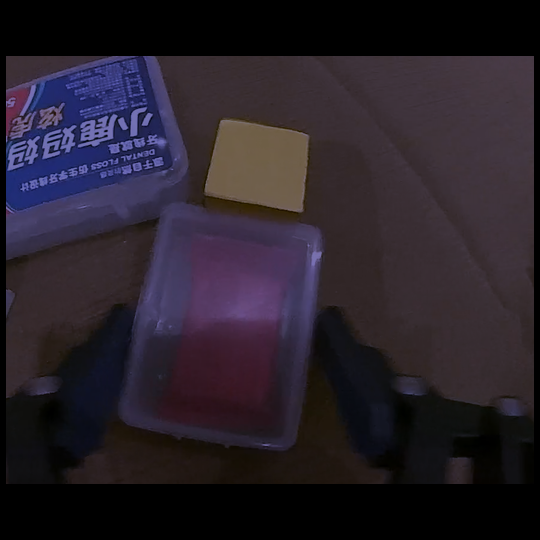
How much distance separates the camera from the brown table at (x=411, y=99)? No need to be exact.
About 0.16 m from the camera.
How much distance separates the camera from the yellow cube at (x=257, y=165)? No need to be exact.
Depth: 0.10 m.
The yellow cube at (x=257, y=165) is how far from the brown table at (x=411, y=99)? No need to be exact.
Roughly 0.11 m.
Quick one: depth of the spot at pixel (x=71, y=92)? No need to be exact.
That's 0.10 m.
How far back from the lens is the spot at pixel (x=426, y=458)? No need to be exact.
About 0.06 m from the camera.
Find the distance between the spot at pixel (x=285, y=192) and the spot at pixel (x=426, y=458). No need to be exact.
Just about 0.07 m.
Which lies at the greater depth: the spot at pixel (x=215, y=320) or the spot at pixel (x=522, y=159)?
I'd go with the spot at pixel (x=522, y=159).
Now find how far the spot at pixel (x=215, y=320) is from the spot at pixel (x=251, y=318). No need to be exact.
Estimated: 0.01 m.
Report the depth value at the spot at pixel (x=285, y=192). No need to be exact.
I'd estimate 0.10 m.
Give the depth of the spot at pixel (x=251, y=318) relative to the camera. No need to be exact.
Roughly 0.10 m from the viewpoint.
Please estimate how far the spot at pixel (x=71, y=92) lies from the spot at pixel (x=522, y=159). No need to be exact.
Approximately 0.22 m.
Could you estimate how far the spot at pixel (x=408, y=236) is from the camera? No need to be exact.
0.14 m from the camera.
